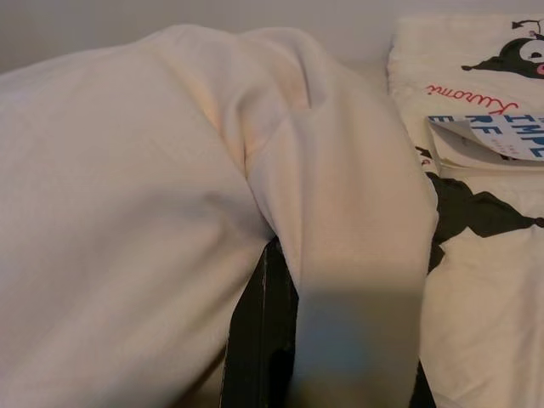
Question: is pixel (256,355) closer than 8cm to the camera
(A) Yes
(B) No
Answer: (A) Yes

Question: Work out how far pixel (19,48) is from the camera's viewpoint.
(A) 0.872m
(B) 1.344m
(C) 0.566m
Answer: (A) 0.872m

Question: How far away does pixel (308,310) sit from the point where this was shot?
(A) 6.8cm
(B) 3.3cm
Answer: (A) 6.8cm

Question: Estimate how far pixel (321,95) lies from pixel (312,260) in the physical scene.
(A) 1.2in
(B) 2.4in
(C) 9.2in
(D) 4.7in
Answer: (B) 2.4in

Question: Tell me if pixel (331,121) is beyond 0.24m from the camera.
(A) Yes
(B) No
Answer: (B) No

